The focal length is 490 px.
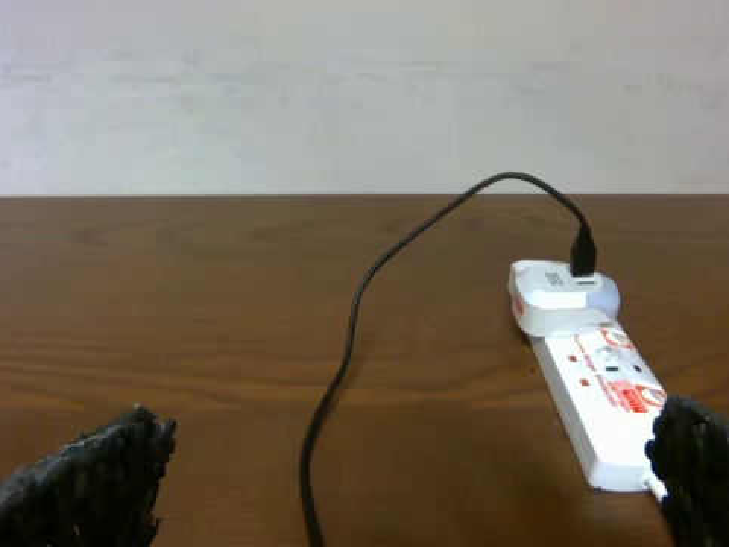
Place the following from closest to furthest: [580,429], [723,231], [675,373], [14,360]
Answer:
[580,429], [675,373], [14,360], [723,231]

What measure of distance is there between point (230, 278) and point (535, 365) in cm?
27.7

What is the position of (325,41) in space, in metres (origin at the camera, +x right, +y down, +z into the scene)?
(-0.041, -0.250, 0.532)

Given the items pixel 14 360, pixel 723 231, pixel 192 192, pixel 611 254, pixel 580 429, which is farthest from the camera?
pixel 192 192

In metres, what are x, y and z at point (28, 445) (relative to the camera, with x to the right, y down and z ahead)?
(-0.201, 0.103, 0.306)

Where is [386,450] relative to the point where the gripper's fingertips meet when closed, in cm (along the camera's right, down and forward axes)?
(0.8, 7.1, 19.8)

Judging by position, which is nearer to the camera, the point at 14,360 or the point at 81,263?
the point at 14,360

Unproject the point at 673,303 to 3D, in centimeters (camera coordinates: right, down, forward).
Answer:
(26.7, 2.6, 40.8)

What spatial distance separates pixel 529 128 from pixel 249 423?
0.456 meters

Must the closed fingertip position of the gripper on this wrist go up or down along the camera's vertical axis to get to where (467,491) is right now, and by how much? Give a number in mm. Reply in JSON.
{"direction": "down", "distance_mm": 85}

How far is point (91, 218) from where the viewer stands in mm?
580

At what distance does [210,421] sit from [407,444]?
0.125 metres

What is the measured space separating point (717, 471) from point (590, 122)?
0.574 m

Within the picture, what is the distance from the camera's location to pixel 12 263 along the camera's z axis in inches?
19.50

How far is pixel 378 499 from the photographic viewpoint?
0.872ft

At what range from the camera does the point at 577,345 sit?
12.72 inches

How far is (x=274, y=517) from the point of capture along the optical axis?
0.260 metres

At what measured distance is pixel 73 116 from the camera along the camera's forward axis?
0.582m

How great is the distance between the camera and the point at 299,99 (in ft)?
1.849

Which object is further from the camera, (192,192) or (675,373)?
(192,192)

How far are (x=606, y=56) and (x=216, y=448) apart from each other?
0.548 m

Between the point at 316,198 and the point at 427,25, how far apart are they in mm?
234

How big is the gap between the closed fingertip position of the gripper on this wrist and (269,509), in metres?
0.199

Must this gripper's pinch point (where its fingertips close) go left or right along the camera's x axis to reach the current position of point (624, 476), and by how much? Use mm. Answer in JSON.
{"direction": "right", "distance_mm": 133}

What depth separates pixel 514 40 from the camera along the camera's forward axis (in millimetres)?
524

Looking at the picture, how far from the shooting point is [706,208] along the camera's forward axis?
568 millimetres

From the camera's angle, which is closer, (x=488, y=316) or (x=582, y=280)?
(x=582, y=280)
